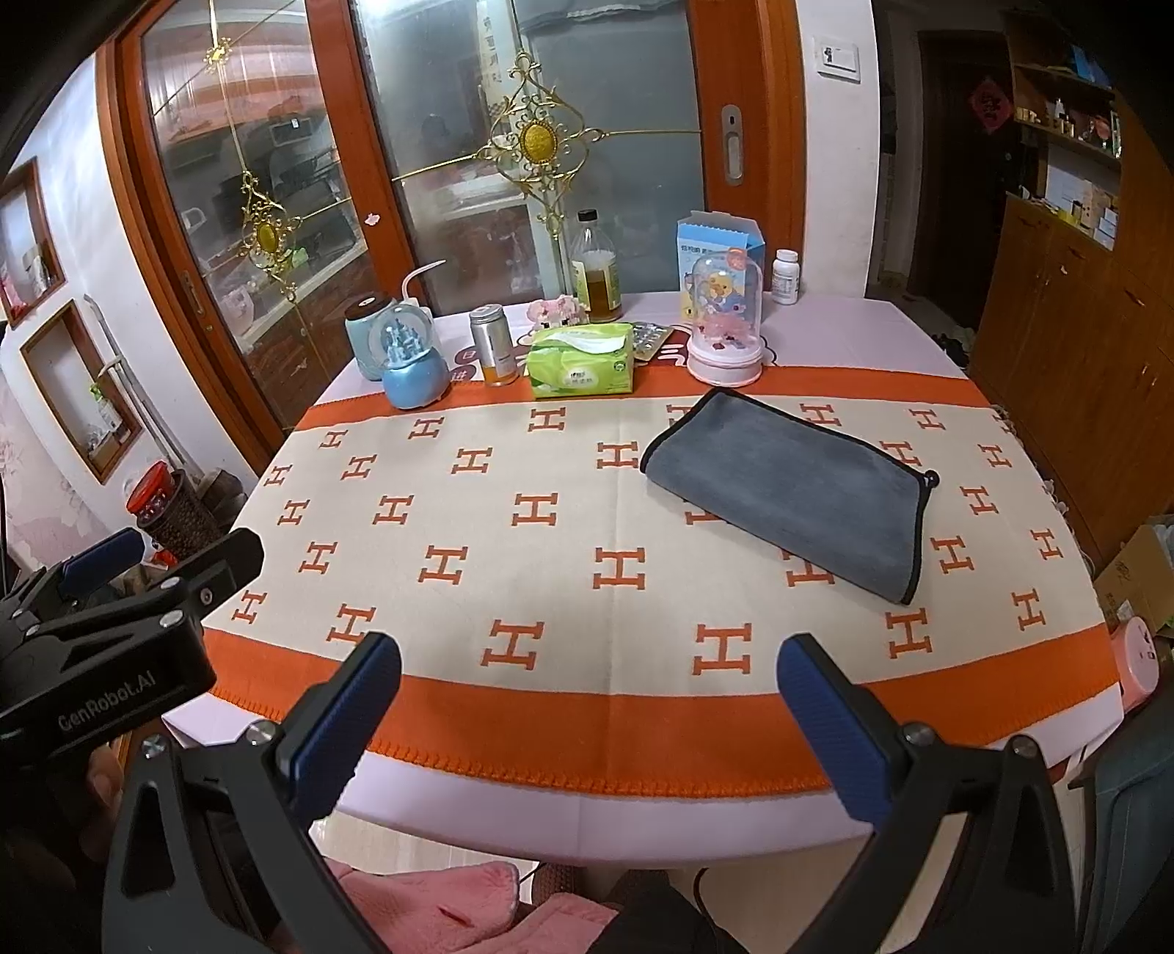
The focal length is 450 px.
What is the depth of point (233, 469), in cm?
128.4
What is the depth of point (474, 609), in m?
0.397
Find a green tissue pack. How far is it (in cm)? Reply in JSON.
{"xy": [572, 359], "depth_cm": 55.4}
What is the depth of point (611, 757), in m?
0.295
